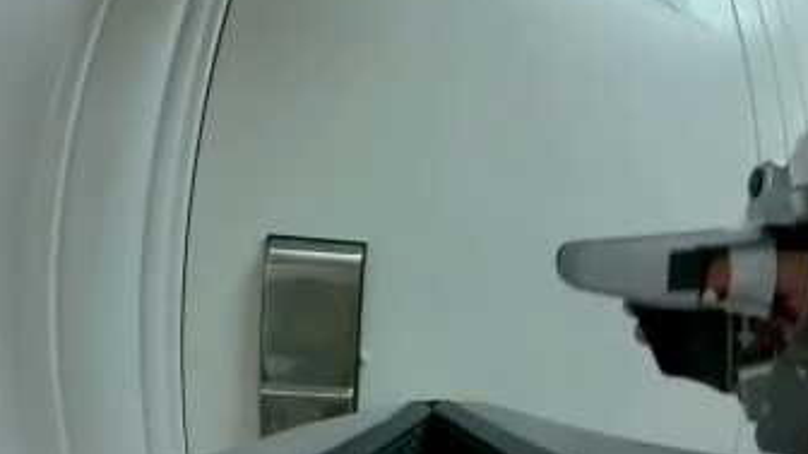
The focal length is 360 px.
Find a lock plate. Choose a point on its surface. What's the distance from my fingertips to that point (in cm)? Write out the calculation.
Where the fingertips would meet: at (438, 398), depth: about 11.0 cm
Lock plate: at (311, 335), depth: about 22.9 cm
Ahead = object depth - fingertip depth = 22.9 - 11.0 = 11.9 cm
Right of the fingertips: about -7.5 cm
Down from the fingertips: about 1.5 cm
Straight-line distance = sqrt(ahead^2 + right^2 + down^2) = sqrt(11.9^2 + (-7.5)^2 + 1.5^2) = 14.1 cm
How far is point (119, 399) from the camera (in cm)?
19.2
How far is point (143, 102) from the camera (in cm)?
20.4
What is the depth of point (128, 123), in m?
0.200
